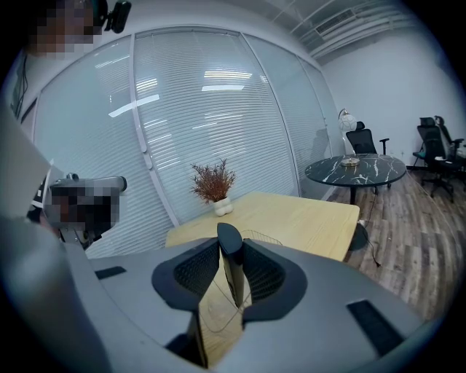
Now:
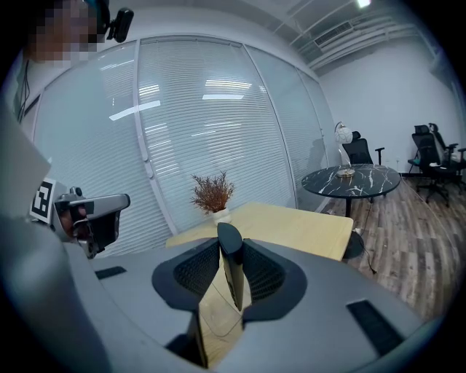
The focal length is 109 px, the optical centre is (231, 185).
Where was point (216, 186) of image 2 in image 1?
[216, 175]
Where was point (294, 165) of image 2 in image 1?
[297, 156]
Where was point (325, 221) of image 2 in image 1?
[330, 209]
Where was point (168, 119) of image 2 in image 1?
[167, 113]
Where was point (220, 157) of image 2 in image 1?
[222, 150]
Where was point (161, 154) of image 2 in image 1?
[161, 149]
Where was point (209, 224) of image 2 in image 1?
[210, 214]
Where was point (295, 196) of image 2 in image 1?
[298, 186]
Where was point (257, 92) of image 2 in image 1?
[258, 82]
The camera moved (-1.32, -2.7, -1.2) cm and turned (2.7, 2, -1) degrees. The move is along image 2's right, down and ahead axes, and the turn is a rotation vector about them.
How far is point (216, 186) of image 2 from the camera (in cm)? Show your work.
Match in image 1: (216, 175)
Lens distortion: small
Without the rotation = (216, 175) rotated by (-2.7, -2, 1) degrees = (212, 180)
Parallax in y = 180 - 186 = -6 px, too small to triangulate
Estimated depth ≈ 50.5 cm
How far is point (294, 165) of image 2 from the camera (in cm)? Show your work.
Match in image 1: (297, 156)
Lens distortion: too large to triangulate
Estimated depth ≈ 100.8 cm
